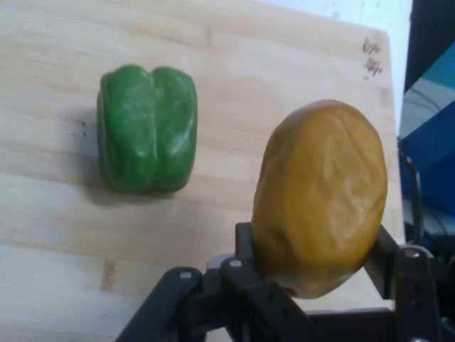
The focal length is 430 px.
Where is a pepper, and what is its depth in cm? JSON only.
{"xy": [139, 142], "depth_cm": 25.3}
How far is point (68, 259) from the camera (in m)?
0.278
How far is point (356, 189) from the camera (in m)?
0.145
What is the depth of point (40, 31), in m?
0.337
